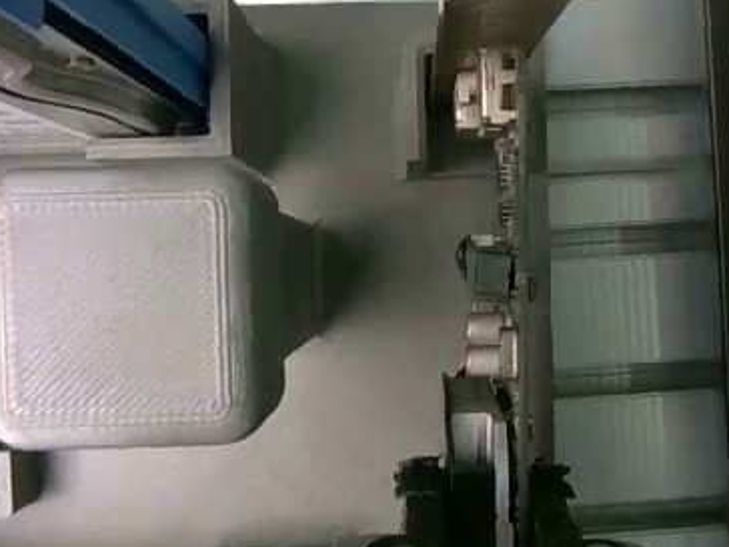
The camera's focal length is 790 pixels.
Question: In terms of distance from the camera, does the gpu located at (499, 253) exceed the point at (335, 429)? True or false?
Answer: False

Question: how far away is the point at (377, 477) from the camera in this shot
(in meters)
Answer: 0.22 meters

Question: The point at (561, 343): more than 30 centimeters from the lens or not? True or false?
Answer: False

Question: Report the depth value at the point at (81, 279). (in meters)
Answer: 0.08 meters

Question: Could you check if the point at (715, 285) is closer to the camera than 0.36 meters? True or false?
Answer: True

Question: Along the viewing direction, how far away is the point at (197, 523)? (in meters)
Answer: 0.22 meters

